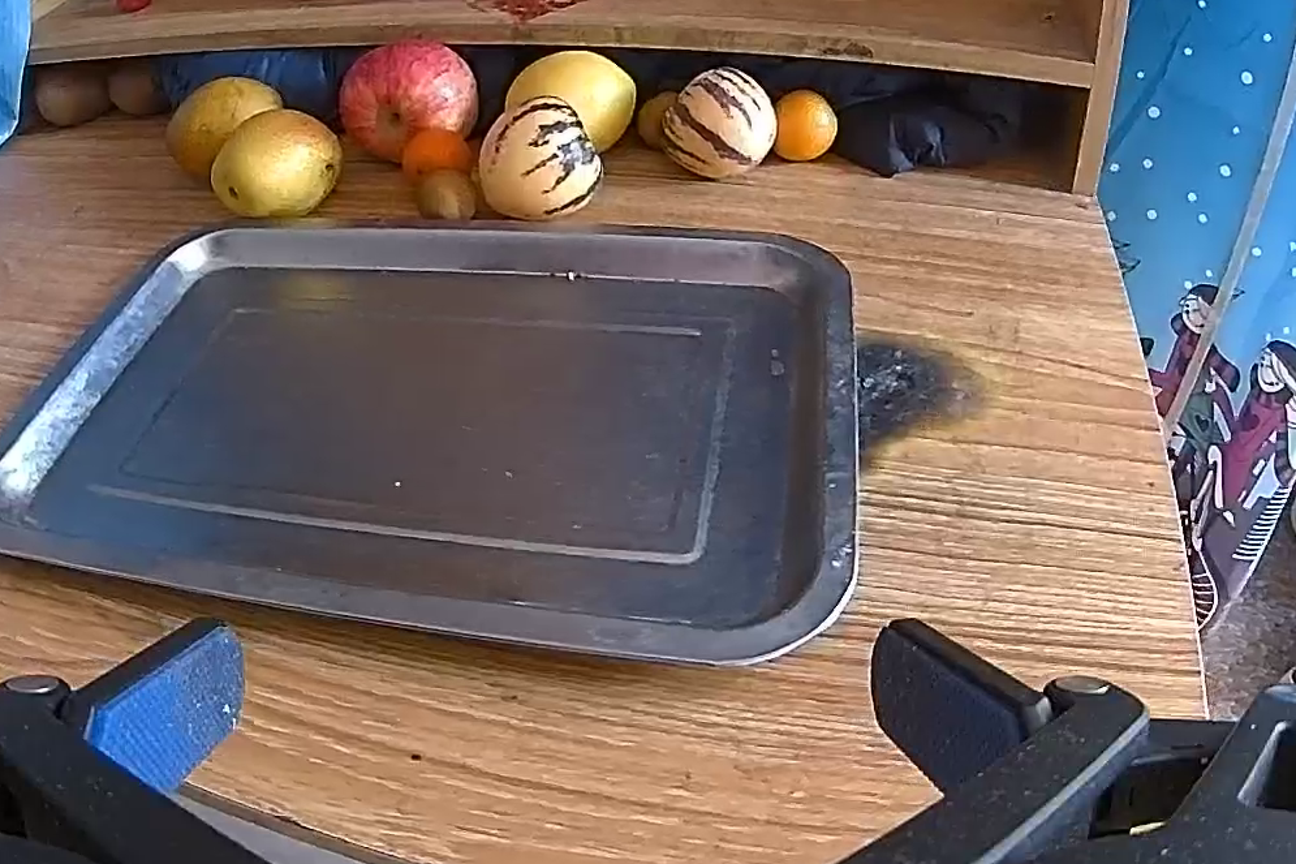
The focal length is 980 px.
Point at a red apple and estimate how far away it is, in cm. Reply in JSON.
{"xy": [397, 91], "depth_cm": 44.4}
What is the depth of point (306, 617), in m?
0.272
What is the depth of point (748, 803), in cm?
21.5
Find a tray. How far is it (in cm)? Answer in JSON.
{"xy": [498, 432], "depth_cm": 32.7}
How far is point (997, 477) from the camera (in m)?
0.284
